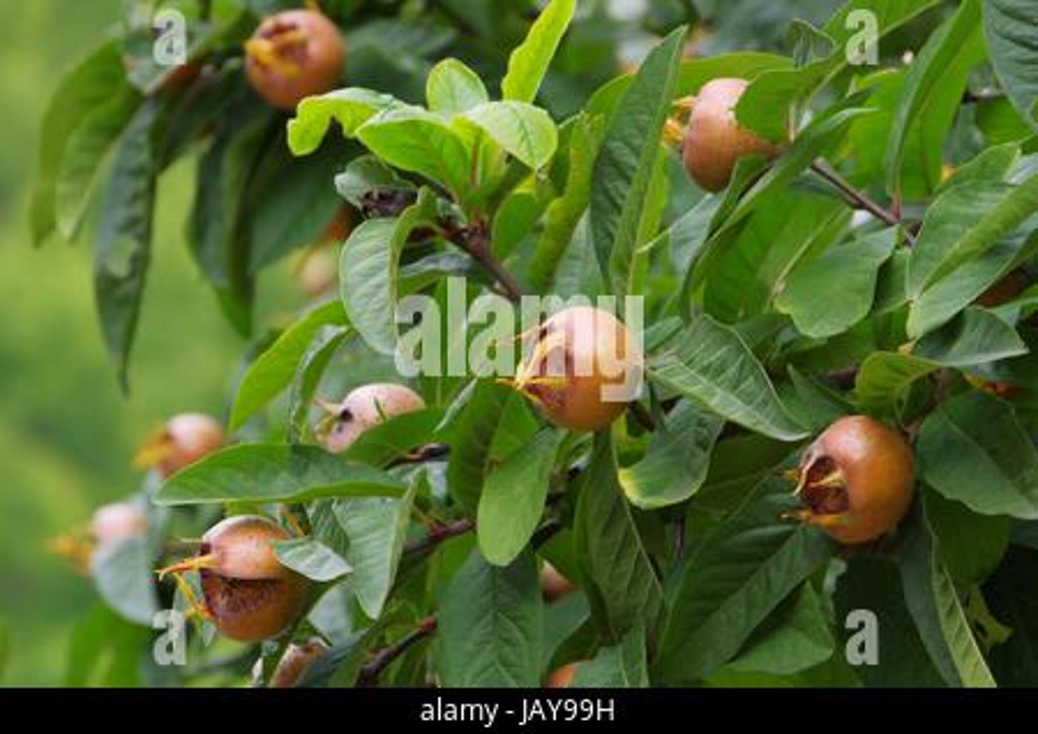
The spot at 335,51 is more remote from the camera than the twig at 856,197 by 26 cm.
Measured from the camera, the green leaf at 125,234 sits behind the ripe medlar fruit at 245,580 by 34 cm.
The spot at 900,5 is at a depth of 79 cm.
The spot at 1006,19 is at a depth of 76 cm.
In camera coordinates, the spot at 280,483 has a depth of 77 cm.
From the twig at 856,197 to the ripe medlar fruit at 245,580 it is 18 cm.
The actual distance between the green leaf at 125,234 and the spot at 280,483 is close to 35 cm.
